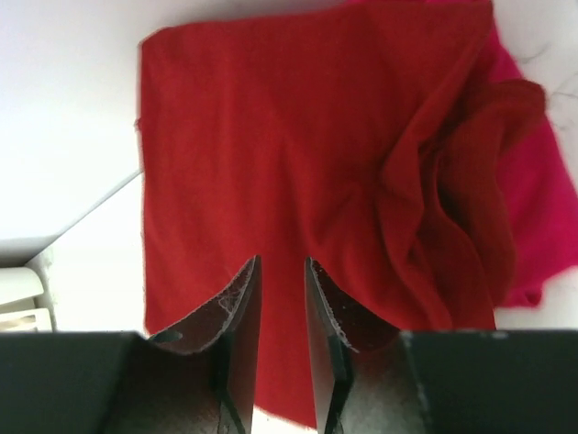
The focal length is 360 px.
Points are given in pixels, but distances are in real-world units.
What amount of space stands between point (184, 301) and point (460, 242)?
0.543 feet

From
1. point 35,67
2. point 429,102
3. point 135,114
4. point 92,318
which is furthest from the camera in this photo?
point 92,318

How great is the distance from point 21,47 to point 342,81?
0.625 feet

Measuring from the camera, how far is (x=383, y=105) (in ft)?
0.604

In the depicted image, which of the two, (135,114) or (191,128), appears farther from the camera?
(135,114)

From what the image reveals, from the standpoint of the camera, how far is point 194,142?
21.1 cm

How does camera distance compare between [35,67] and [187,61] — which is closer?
[187,61]

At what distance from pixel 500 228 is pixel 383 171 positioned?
2.42 inches

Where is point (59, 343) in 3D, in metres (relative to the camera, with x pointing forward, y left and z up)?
(0.034, 0.022, -0.012)

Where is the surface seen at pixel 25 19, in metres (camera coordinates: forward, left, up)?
(0.193, 0.144, 0.107)

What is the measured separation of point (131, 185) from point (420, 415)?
48.7cm

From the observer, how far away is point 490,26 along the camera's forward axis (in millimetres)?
178

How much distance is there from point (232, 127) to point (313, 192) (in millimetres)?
59

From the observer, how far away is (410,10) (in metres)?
0.185

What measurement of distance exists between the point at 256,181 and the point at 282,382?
120 millimetres

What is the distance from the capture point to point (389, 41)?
0.608ft

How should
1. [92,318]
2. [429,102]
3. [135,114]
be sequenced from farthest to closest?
[92,318] > [135,114] > [429,102]

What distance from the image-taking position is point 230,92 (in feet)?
0.661

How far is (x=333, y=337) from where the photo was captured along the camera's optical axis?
73 millimetres

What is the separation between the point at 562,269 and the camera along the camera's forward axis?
18.5cm

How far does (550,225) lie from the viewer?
18.2 cm

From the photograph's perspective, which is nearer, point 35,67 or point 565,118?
point 565,118

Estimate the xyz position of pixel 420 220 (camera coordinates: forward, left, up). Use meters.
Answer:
(0.175, -0.064, -0.002)
